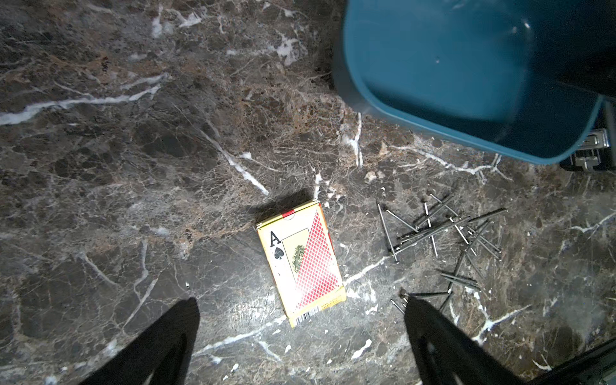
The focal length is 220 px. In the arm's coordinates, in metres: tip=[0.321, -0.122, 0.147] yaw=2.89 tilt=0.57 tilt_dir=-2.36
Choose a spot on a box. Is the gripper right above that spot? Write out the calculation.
Box: at (294, 234)
Where the gripper would land: (265, 247)
Gap right in the picture ≈ 0.028 m
Gap up in the picture ≈ 0.009 m
Picture right, in the arm's axes = (cos(yaw), sin(yaw)) = (cos(2.89), sin(2.89)) = (-0.969, 0.249)
Picture up, in the arm's axes = (-sin(yaw), cos(yaw)) = (-0.249, -0.969)
Move = gap right · picture right + gap up · picture up = 0.028 · (-0.969, 0.249) + 0.009 · (-0.249, -0.969) = (-0.029, -0.002) m
Goal = tip + move = (0.321, -0.122) + (-0.029, -0.002) = (0.292, -0.124) m
Distance to move = √((-0.029)² + (-0.002)²) = 0.029 m
Lined up (within 0.02 m)? 0.029 ≥ 0.02, so no
